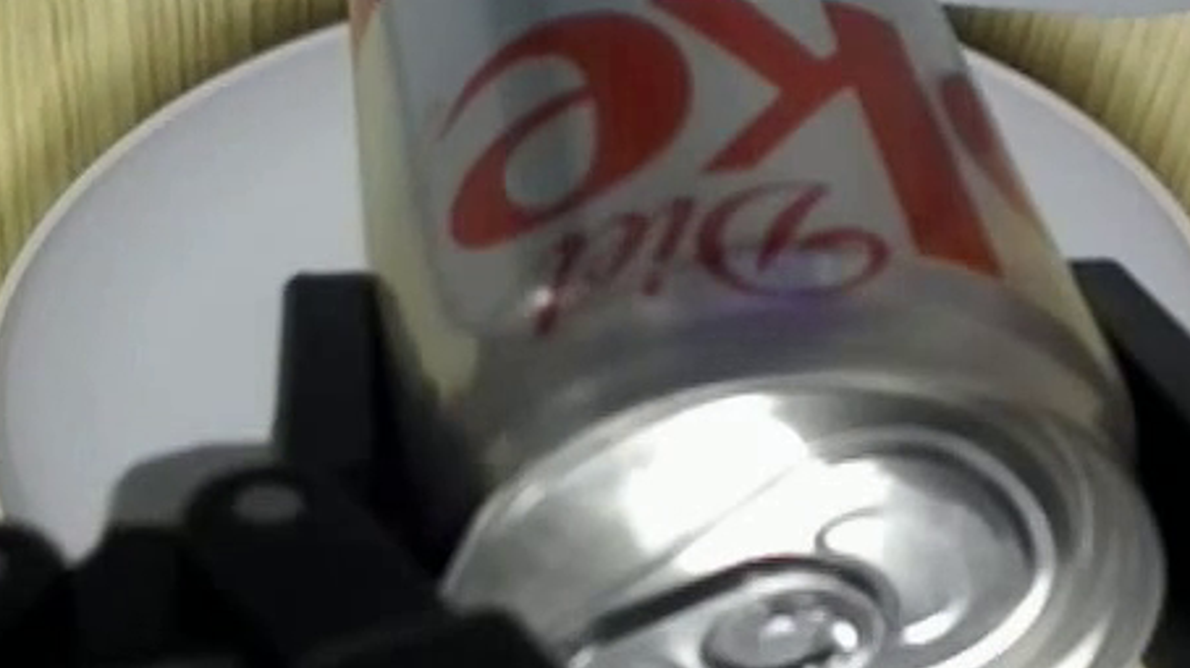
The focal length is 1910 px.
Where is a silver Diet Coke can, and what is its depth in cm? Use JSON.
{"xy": [764, 404], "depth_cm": 12.5}
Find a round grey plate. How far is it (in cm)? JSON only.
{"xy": [216, 208], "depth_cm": 38.0}
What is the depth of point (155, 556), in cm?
11.9
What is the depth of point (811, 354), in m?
0.126
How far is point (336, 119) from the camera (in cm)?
36.3
